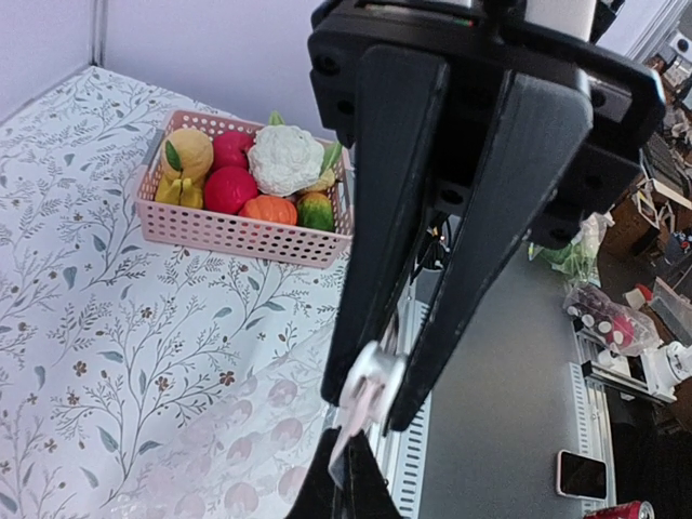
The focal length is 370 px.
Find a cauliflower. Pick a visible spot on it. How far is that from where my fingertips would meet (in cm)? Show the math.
Where the fingertips would meet: at (343, 440), depth ≈ 9.4 cm
Cauliflower: at (284, 156), depth ≈ 47.5 cm
Ahead = object depth - fingertip depth = 47.5 - 9.4 = 38.1 cm
Right of the fingertips ≈ -7.7 cm
Down from the fingertips ≈ -18.2 cm
Straight-line distance = sqrt(ahead^2 + right^2 + down^2) = sqrt(38.1^2 + (-7.7)^2 + (-18.2)^2) = 42.9 cm
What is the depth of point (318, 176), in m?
0.504
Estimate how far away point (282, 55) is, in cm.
64.0
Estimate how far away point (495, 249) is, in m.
0.066
